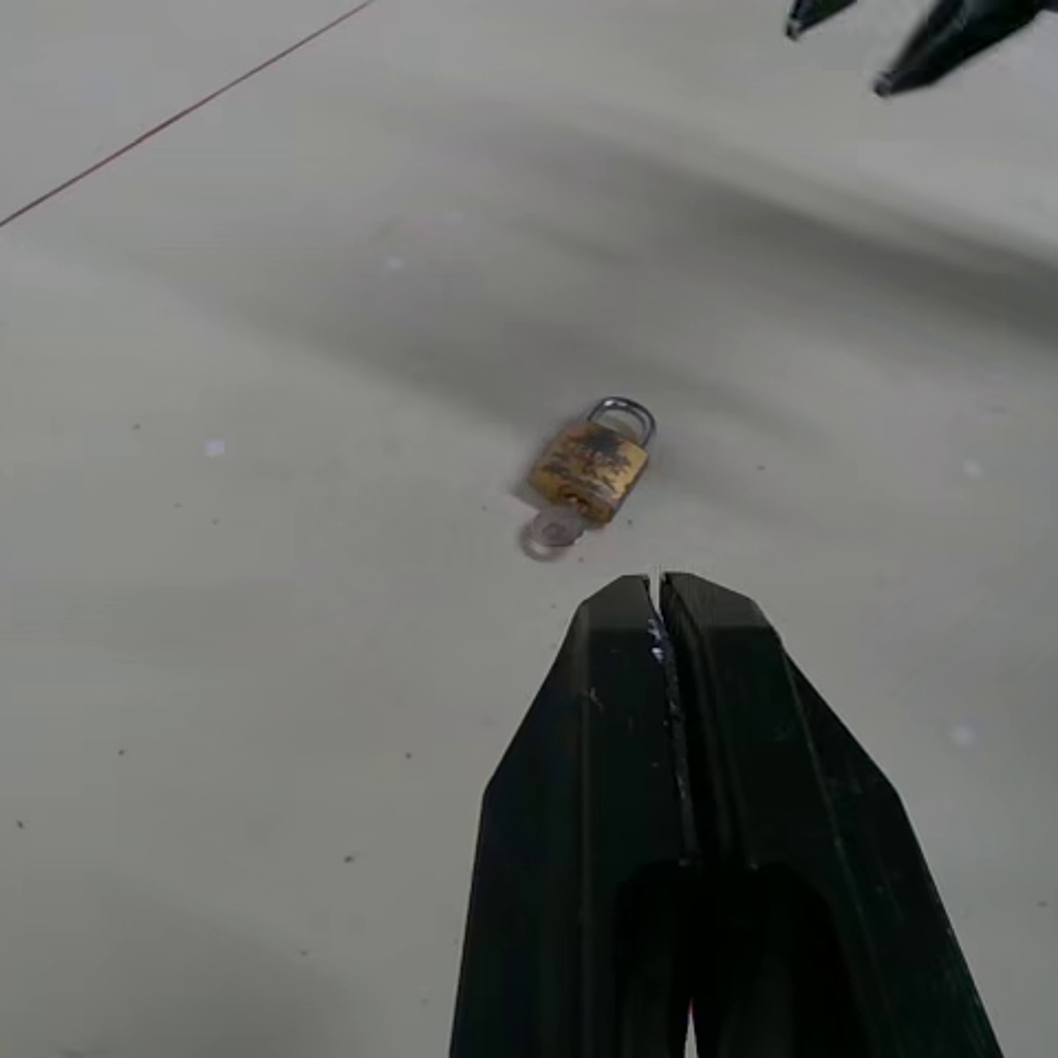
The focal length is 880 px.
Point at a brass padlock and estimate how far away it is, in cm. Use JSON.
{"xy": [587, 472], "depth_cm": 21.3}
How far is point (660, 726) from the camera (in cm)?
6.8
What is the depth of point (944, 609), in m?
0.215
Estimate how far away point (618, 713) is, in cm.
6.9
